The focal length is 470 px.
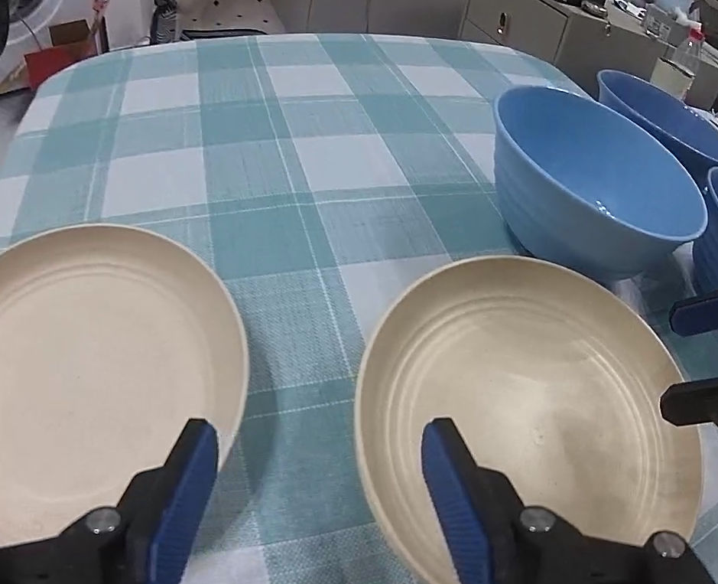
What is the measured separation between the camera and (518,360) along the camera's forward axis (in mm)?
253

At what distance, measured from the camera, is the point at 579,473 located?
217 millimetres

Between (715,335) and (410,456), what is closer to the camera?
(410,456)

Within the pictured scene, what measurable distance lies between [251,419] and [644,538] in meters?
0.215

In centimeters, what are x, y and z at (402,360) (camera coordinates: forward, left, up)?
(23.4, -2.2, -3.4)

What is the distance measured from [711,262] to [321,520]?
0.337m

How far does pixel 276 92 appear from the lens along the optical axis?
42.4 centimetres

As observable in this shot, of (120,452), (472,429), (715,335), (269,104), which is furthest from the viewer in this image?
(269,104)

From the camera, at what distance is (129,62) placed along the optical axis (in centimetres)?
44.9

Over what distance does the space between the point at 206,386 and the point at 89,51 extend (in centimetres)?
145.5

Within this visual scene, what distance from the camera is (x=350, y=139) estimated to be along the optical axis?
1.254 feet

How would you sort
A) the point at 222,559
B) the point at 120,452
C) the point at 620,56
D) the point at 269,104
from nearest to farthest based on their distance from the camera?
the point at 222,559
the point at 120,452
the point at 269,104
the point at 620,56

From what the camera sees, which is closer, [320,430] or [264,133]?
[320,430]

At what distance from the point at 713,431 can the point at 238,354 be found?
31.5cm

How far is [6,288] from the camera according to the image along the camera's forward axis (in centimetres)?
22.4

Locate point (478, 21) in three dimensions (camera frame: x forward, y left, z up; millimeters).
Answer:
(1102, -338, 738)

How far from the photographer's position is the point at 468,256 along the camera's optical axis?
31.2 centimetres

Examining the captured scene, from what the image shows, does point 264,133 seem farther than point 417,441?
Yes

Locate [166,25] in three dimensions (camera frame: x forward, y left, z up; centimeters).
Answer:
(158.9, 76.8, 110.9)

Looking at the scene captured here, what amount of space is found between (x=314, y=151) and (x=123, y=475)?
0.276 meters

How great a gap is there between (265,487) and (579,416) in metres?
0.173

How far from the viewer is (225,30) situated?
5.281 ft

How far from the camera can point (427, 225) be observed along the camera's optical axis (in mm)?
325
